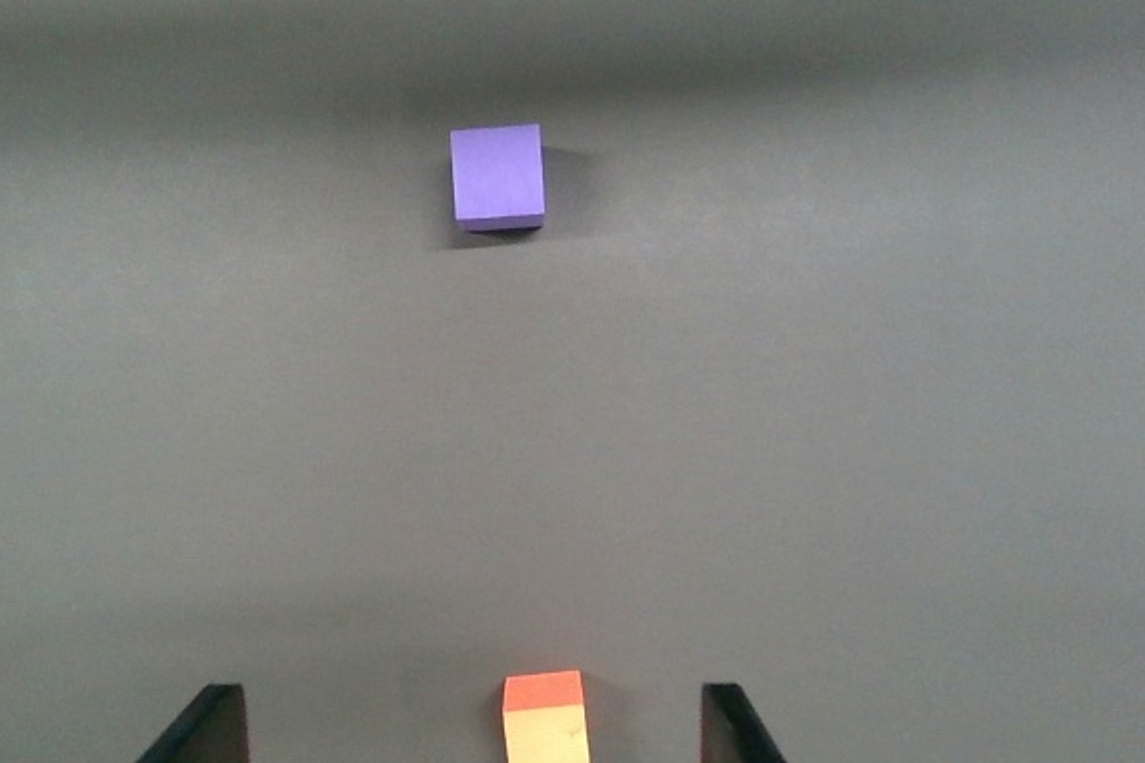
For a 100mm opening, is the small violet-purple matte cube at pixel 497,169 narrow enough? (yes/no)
yes

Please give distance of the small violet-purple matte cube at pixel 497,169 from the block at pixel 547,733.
That's roughly 406mm.

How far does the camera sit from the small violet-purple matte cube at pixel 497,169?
Maybe 525mm.

